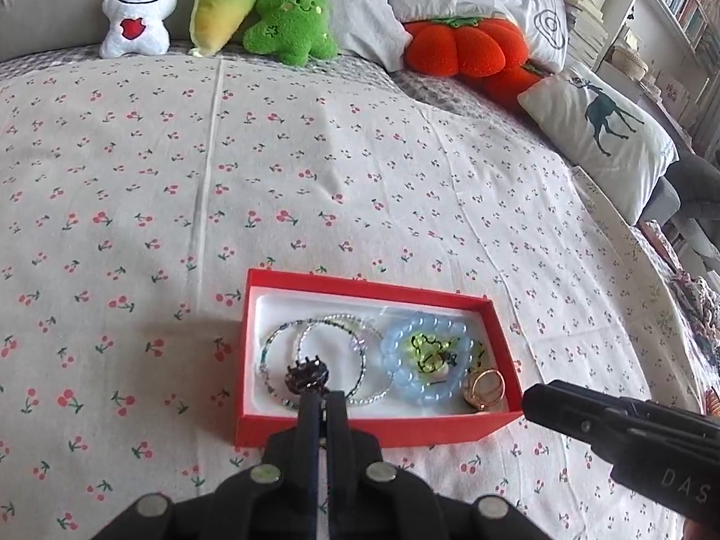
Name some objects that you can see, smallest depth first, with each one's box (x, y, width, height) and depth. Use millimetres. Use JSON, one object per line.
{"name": "red box", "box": [234, 269, 288, 179], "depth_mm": 173}
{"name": "gold ring", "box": [463, 368, 42, 44], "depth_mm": 210}
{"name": "beaded bracelet", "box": [381, 314, 94, 90], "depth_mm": 226}

